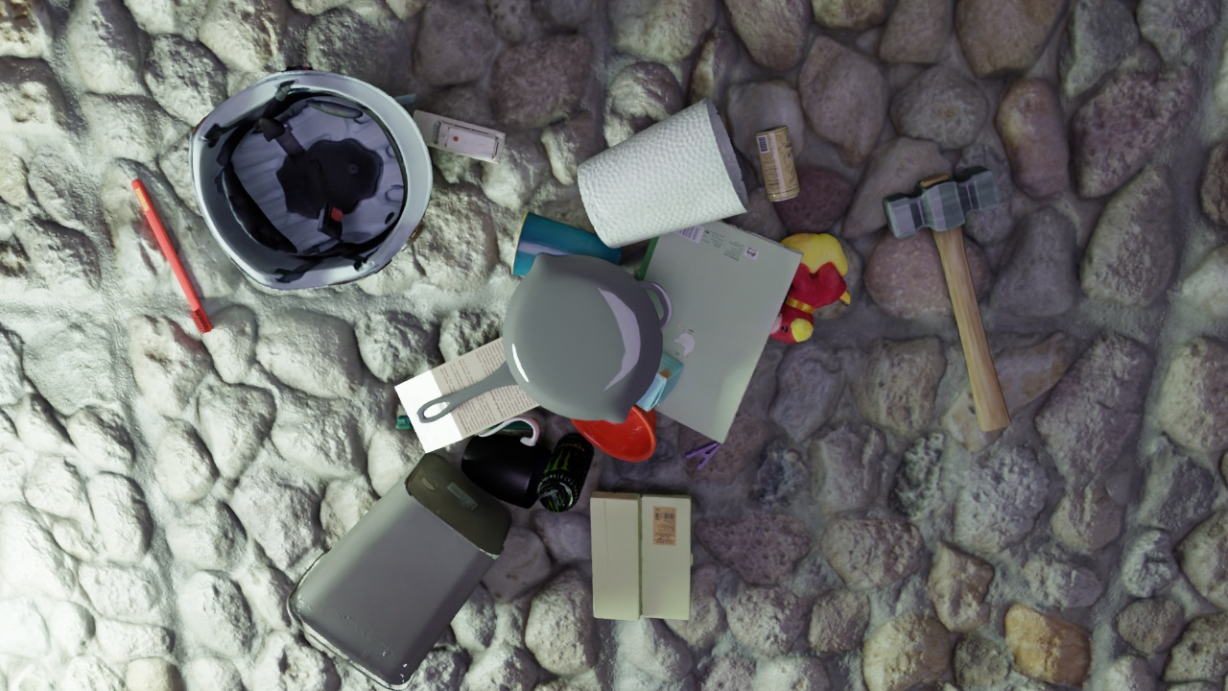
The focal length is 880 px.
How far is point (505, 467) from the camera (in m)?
1.101
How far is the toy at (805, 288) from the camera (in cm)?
104.6
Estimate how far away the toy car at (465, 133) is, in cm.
104.2
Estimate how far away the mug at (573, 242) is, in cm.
105.7
